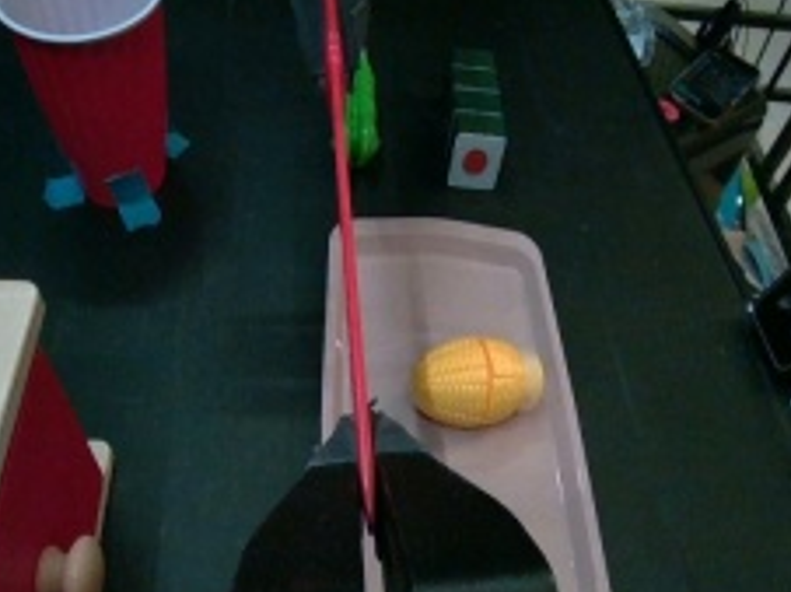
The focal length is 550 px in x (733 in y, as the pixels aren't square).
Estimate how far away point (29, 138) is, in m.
0.418
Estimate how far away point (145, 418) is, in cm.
32.0
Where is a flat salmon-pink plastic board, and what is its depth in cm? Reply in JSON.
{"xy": [568, 467], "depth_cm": 31.6}
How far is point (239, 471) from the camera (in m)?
0.309
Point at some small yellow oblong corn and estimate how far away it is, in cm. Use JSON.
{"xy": [481, 376], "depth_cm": 30.3}
